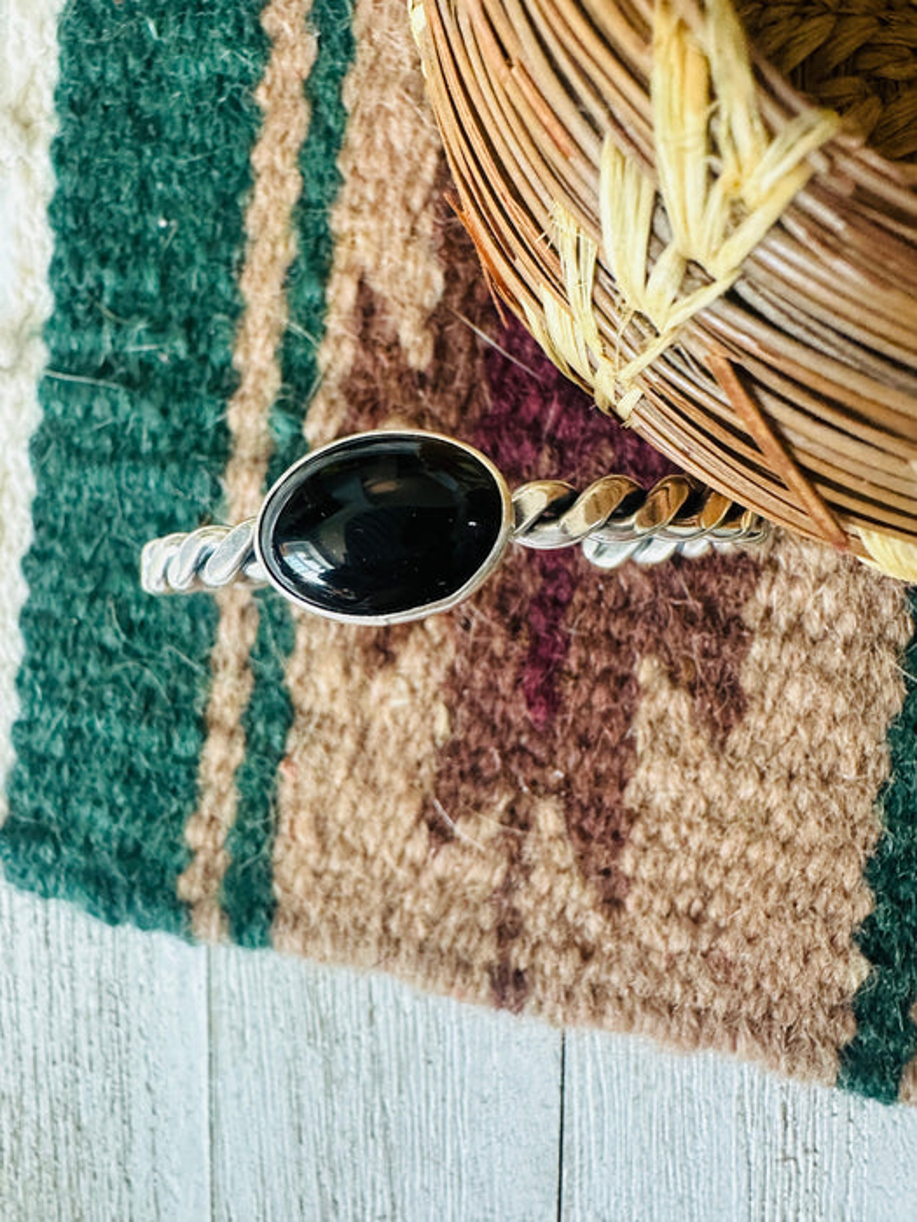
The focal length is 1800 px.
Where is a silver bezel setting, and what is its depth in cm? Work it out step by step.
Pixel: (399, 617)
Endpoints: (255, 535), (512, 522)
Size in pixels = sqrt((512 - 255)^2 + (535 - 522)^2) = 257 px
Physical size ≈ 2.5 cm
Distance = focal length * physical size / size in pixels = 1800 * 2.5 / 257 = 17.5 cm
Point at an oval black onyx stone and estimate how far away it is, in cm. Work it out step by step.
Pixel: (383, 526)
Endpoints: (261, 550), (507, 501)
Size in pixels = sqrt((507 - 261)^2 + (550 - 501)^2) = 251 px
Physical size ≈ 2.4 cm
Distance = focal length * physical size / size in pixels = 1800 * 2.4 / 251 = 17.2 cm
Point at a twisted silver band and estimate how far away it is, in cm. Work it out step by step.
Pixel: (535, 522)
Endpoints: (142, 564), (760, 517)
Size in pixels = sqrt((760 - 142)^2 + (564 - 517)^2) = 620 px
Physical size ≈ 6.2 cm
Distance = focal length * physical size / size in pixels = 1800 * 6.2 / 620 = 18.0 cm
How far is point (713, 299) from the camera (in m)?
0.146
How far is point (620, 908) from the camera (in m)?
0.214
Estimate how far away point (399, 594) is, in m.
0.174
